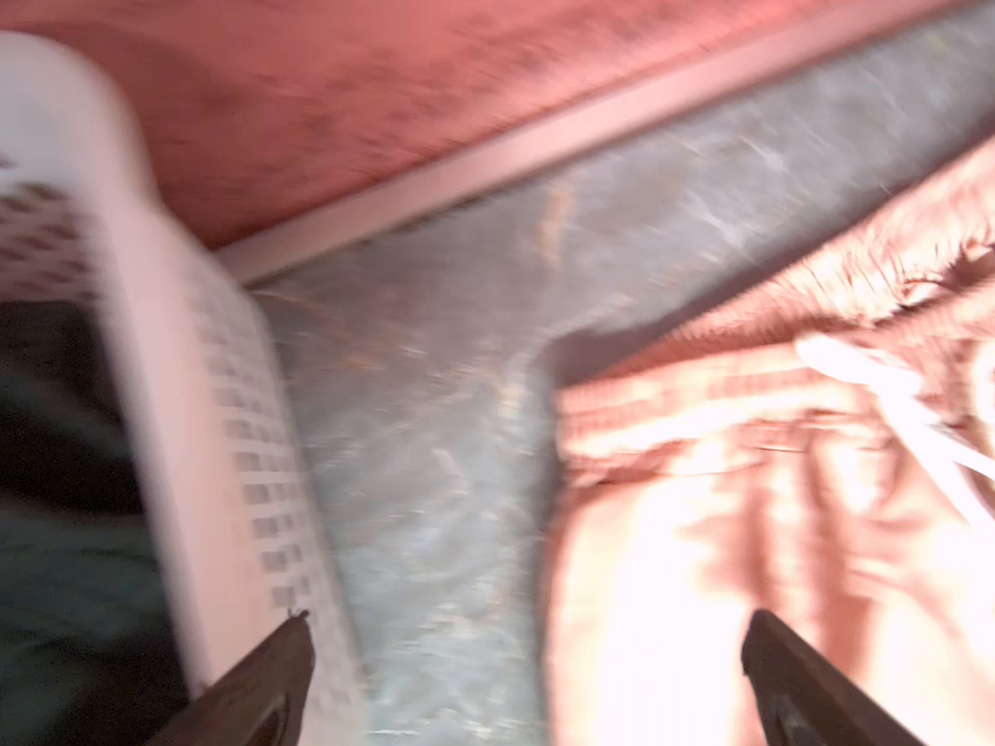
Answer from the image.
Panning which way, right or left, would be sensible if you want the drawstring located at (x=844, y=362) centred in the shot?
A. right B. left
A.

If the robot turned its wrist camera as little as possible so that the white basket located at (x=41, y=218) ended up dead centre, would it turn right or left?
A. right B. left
B.

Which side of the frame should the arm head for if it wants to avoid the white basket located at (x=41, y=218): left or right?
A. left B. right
B.

